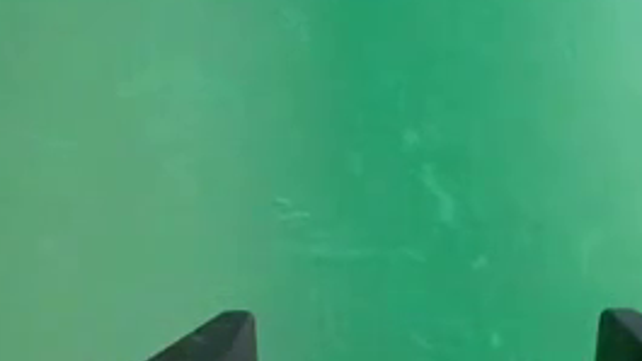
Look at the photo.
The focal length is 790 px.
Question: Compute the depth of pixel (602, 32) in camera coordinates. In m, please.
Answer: 0.293

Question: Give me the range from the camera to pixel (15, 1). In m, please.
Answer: 0.259

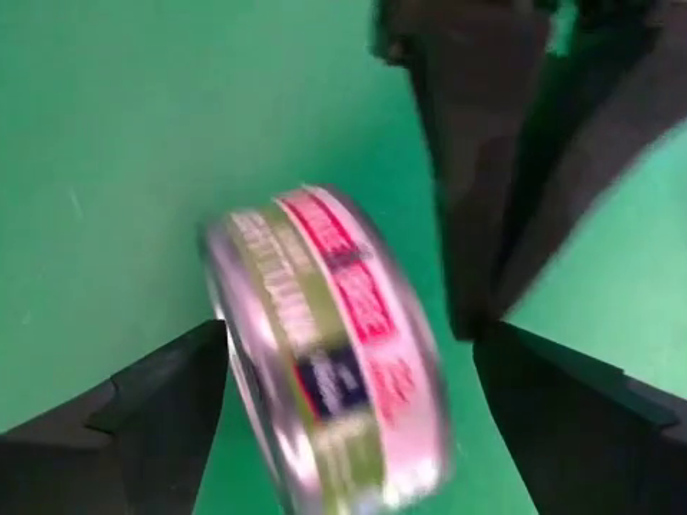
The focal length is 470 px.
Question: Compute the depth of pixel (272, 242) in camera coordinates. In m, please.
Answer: 0.098

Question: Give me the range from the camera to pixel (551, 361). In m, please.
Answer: 0.082

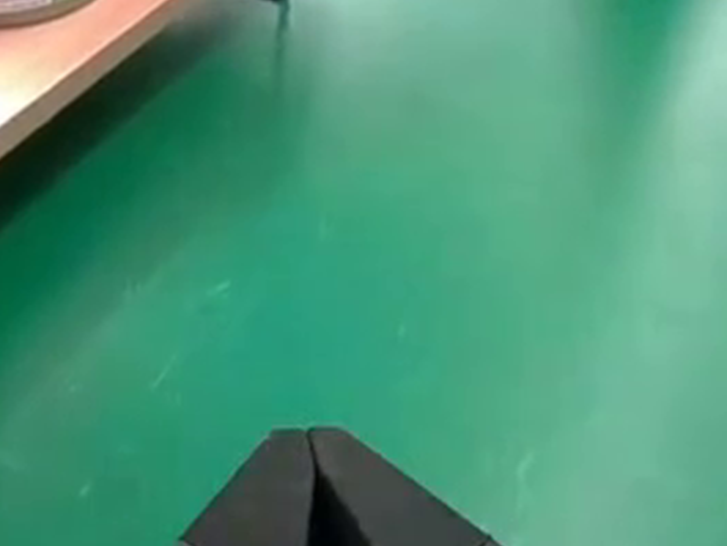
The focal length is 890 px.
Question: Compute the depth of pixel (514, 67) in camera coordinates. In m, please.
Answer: 0.435

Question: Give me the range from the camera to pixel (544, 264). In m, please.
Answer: 0.326

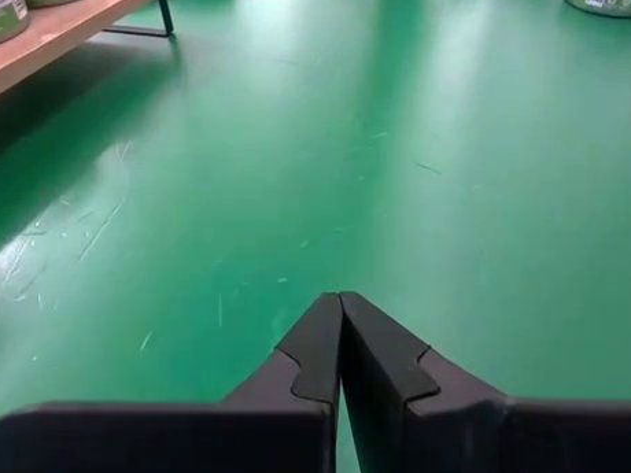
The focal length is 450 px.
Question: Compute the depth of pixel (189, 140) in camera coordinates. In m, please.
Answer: 0.269

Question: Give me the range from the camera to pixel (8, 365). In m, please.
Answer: 0.163

